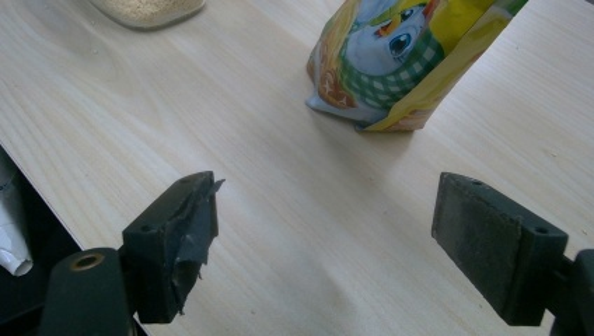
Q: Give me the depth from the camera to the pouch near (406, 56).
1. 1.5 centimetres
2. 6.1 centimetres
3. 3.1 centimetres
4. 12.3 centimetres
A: 4. 12.3 centimetres
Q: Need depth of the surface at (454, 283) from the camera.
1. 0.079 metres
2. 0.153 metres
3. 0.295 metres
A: 2. 0.153 metres
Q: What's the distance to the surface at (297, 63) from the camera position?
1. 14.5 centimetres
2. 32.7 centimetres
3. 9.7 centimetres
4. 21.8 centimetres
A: 4. 21.8 centimetres
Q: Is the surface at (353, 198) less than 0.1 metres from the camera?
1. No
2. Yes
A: 1. No
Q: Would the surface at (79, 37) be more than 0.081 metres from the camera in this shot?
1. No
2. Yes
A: 2. Yes
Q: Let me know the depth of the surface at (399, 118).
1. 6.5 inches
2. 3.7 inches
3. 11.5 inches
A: 1. 6.5 inches
